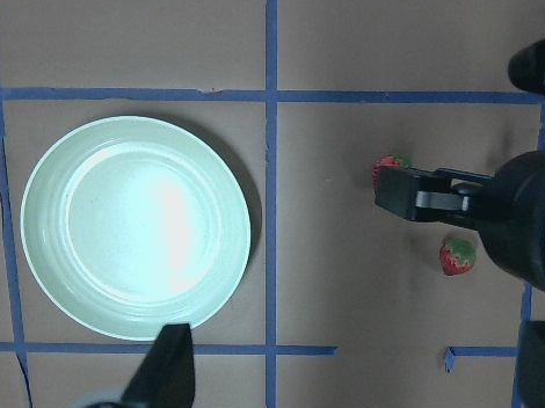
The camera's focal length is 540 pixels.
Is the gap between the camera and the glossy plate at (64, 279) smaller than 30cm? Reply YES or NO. NO
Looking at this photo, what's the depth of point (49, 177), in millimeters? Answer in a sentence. Point (49, 177) has a depth from the camera of 486mm.
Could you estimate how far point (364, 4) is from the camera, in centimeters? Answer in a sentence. From the lens, point (364, 4) is about 44.7cm away.
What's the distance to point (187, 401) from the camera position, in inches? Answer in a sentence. The distance between the lens and point (187, 401) is 5.5in.
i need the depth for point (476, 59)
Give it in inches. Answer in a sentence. From the lens, point (476, 59) is about 17.7in away.
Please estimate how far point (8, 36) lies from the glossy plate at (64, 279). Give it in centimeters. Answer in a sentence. In the real scene, point (8, 36) and the glossy plate at (64, 279) are separated by 21.5cm, point to point.
